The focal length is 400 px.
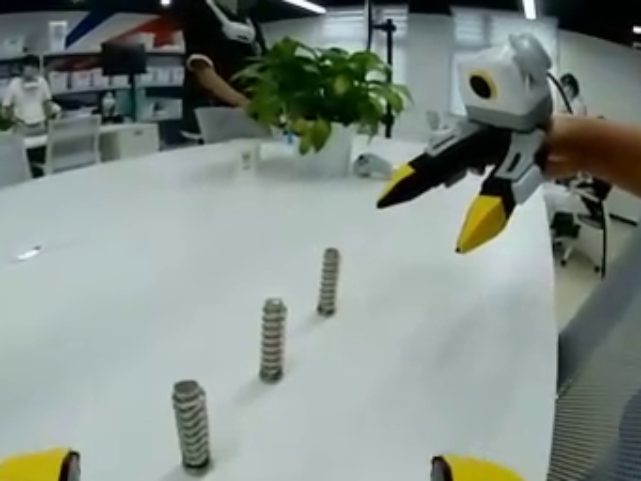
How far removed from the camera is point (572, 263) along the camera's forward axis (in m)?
3.022

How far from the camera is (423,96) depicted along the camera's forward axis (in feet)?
15.728

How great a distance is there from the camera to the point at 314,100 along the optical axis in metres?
0.809

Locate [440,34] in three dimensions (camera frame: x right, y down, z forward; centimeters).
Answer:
(160.2, -263.6, 445.8)

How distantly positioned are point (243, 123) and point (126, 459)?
4.648ft

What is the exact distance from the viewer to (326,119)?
2.749ft

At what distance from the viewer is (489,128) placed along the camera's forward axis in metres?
0.335

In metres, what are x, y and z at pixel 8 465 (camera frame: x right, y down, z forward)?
(-0.081, 0.059, 0.068)

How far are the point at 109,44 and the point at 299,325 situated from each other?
3905 millimetres

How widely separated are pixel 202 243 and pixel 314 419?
31.8 cm

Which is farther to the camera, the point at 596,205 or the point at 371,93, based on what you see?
the point at 596,205

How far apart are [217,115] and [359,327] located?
4.224 ft

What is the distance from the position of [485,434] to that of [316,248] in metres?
0.313

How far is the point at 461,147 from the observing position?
0.334 metres

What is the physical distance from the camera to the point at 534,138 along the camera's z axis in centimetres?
29.5

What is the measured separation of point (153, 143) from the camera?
300.3 cm

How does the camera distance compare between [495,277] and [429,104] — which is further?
[429,104]

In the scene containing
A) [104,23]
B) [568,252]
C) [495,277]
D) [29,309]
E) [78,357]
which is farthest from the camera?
[104,23]

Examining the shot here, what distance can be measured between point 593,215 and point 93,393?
149.89 inches

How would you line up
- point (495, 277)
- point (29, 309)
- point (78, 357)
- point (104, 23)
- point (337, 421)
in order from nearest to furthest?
point (337, 421)
point (78, 357)
point (29, 309)
point (495, 277)
point (104, 23)

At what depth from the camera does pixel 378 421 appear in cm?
22.4

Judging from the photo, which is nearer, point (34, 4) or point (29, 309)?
point (29, 309)

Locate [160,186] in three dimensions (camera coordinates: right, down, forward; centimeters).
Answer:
(-32.9, -11.6, 77.7)
